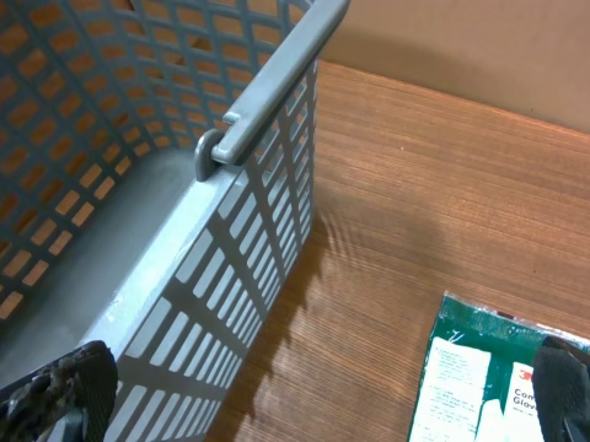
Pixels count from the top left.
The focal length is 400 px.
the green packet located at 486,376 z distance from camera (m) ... 0.340
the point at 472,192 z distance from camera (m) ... 0.449
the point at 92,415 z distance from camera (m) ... 0.083
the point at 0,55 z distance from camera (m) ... 0.328
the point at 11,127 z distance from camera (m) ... 0.350
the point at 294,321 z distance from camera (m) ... 0.407
